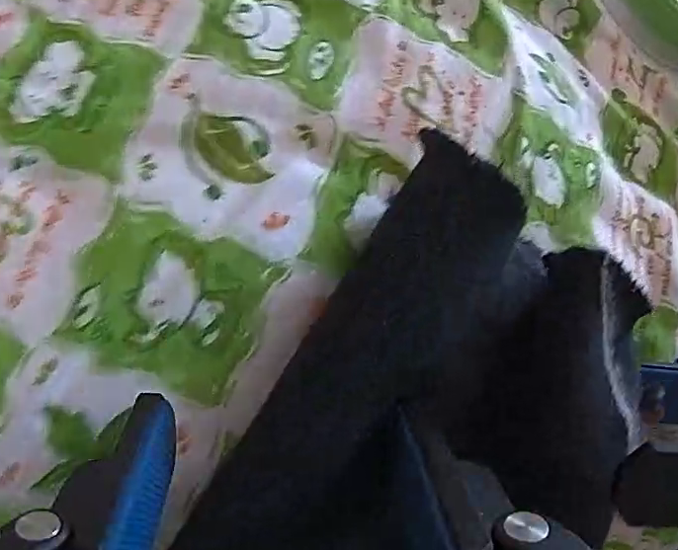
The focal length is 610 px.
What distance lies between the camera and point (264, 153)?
16.2 centimetres

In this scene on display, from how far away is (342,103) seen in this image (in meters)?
0.172

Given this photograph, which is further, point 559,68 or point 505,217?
point 559,68

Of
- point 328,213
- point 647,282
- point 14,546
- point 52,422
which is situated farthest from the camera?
point 647,282

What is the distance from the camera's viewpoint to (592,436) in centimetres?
14.0

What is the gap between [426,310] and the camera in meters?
0.142

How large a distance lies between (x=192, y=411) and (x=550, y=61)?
0.171 metres

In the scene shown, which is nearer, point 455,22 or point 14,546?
point 14,546

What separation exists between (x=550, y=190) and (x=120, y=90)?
0.136 metres

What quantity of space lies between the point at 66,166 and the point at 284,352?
74mm

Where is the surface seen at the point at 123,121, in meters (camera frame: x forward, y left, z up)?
(0.152, 0.057, 0.041)

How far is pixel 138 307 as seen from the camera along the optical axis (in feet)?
0.472

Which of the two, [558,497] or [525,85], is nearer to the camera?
[558,497]

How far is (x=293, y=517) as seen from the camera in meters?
0.130

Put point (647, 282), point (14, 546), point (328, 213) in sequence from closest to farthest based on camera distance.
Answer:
point (14, 546)
point (328, 213)
point (647, 282)

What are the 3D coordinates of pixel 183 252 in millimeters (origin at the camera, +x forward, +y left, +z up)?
(150, 39, 6)

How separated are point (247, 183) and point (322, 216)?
0.022 metres

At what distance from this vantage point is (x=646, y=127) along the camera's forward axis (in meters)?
0.224

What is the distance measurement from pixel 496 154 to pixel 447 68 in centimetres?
3.1

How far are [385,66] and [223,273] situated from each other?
8.1cm

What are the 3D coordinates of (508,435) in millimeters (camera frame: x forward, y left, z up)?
(145, -43, -40)

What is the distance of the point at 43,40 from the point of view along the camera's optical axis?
0.487 feet

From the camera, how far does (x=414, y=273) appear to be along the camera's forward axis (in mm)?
144
